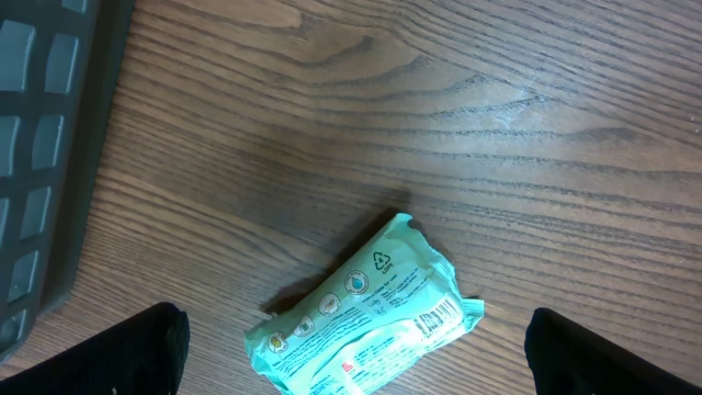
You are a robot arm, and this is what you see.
- Give me the depth of the spot at <343, 239>. [inches] A rough figure will do. Reply in plain English.
- 8 inches.
- Give me the depth of the spot at <647, 308>. [inches] A rough figure will do. Reply in plain English.
- The spot at <647, 308> sits about 8 inches away.
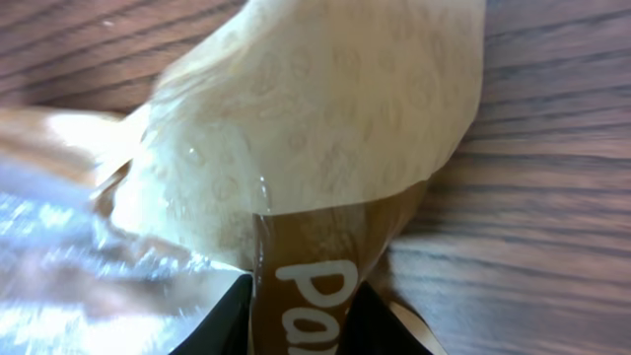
- Give me the depth of the spot at <575, 39>. [inches] A rough figure will do. Reply in plain English.
- 3 inches.
- Give me the depth of the spot at <17, 25>. [inches] A rough figure will do. Reply in plain English.
- The spot at <17, 25> sits about 5 inches away.
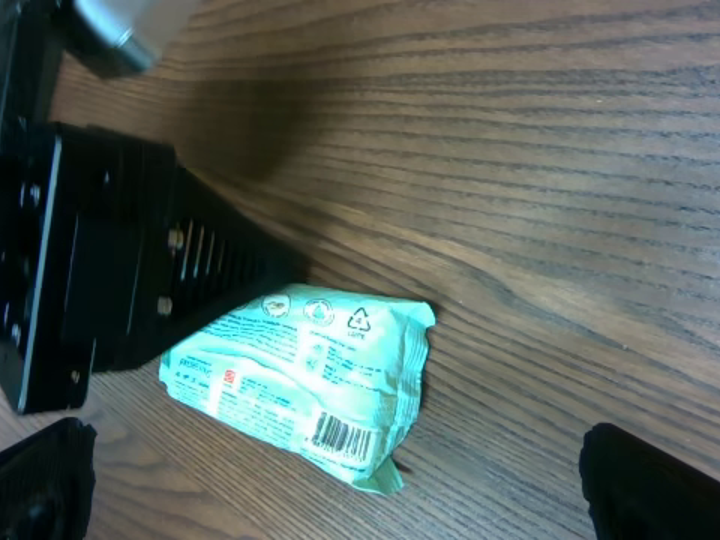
- Give me the depth of the spot at <558, 480>. [inches] A rough figure will do. Reply in plain English.
- 7 inches.
- Give me the depth of the spot at <153, 420>. [inches] A rough figure will do. Reply in plain English.
- The spot at <153, 420> sits about 11 inches away.
